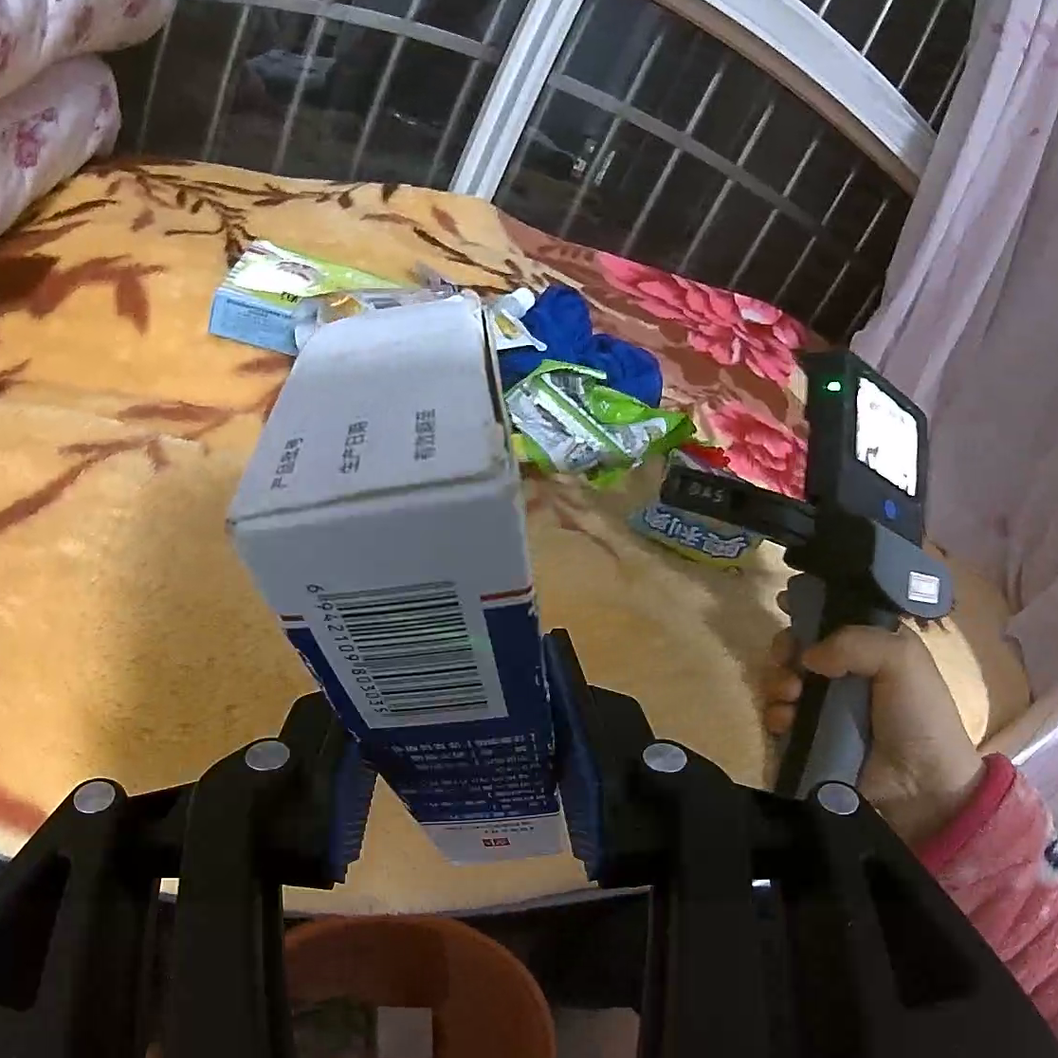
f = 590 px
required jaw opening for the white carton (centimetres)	3.0
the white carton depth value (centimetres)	5.6
